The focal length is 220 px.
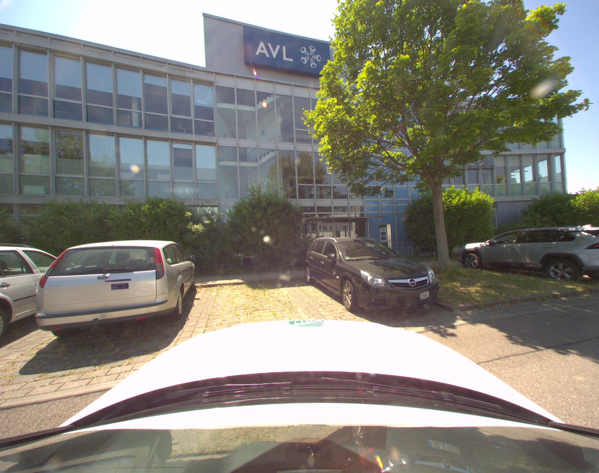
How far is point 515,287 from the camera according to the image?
5397 mm

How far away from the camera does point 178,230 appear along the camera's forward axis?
8.68 m

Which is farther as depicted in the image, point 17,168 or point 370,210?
point 370,210

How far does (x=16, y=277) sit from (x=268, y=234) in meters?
6.87

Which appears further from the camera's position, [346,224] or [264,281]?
[346,224]

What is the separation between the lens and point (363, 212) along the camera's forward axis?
15.7 m

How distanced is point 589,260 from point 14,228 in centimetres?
1768

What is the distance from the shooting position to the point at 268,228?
950cm

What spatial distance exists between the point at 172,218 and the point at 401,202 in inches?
574

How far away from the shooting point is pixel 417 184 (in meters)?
8.37

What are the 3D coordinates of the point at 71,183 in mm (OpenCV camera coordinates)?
(-11187, -2458, 10821)

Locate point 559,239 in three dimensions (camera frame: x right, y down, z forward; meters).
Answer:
(7.56, 0.12, 6.63)

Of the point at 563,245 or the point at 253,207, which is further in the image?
the point at 253,207

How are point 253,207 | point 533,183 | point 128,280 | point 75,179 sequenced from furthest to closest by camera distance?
point 533,183
point 75,179
point 253,207
point 128,280

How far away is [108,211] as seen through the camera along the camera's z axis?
8979 mm

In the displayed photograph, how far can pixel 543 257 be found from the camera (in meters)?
6.93

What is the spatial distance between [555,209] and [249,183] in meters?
18.4

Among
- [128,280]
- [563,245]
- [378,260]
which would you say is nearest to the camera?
[128,280]

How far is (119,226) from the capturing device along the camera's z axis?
27.1ft

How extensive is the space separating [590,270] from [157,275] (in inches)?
399

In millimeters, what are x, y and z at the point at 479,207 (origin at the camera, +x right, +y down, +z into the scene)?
(9423, -1495, 12035)

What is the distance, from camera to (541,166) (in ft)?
68.0

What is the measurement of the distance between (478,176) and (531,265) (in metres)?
13.4
